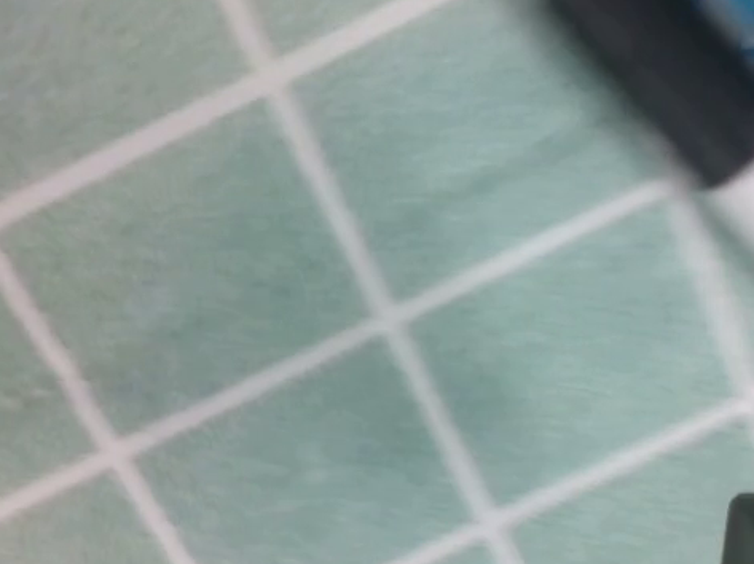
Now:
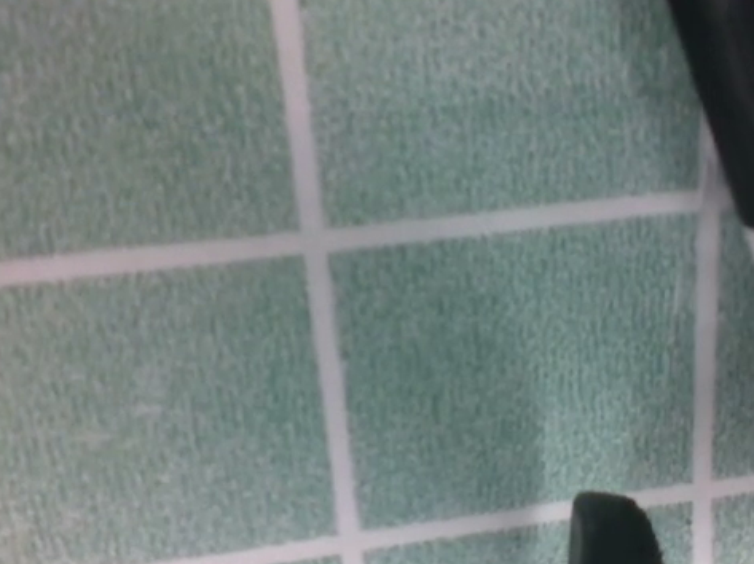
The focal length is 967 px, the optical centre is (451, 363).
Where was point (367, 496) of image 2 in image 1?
[489, 486]
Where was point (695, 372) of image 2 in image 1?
[712, 313]
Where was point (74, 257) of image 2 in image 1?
[233, 386]
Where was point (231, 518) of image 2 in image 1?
[398, 533]
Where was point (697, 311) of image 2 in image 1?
[695, 267]
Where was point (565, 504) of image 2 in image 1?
[647, 447]
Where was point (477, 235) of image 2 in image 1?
[503, 271]
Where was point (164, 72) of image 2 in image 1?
[250, 242]
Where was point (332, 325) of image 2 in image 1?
[422, 372]
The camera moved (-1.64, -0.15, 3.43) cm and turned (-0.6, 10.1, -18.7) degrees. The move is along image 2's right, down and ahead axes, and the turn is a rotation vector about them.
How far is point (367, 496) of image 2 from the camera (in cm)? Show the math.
In image 1: (489, 486)
Lens distortion: small
With the camera's turn undone = (489, 486) rotated by (0.6, -10.1, 18.7) degrees = (280, 455)
Disparity in x = 280 - 367 = -87 px
Pixels from centre = 280 - 451 = -171 px
Depth = (focal length · move right - pixels from centre · move ahead) / disparity = (967 · (-1.64) - (-171) · 3.43) / (-87) = (-1585.88 - (-586.53)) / (-87) = -999.35 / (-87) = 11.5 cm
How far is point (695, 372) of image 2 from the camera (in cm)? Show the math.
In image 1: (712, 313)
Lens distortion: small
With the camera's turn undone = (712, 313) rotated by (0.6, -10.1, 18.7) degrees = (542, 361)
Disparity in x = 542 - 695 = -153 px
Pixels from centre = 542 - 451 = 91 px
Depth = (focal length · move right - pixels from centre · move ahead) / disparity = (967 · (-1.64) - 91 · 3.43) / (-153) = (-1585.88 - 312.13) / (-153) = -1898.01 / (-153) = 12.4 cm
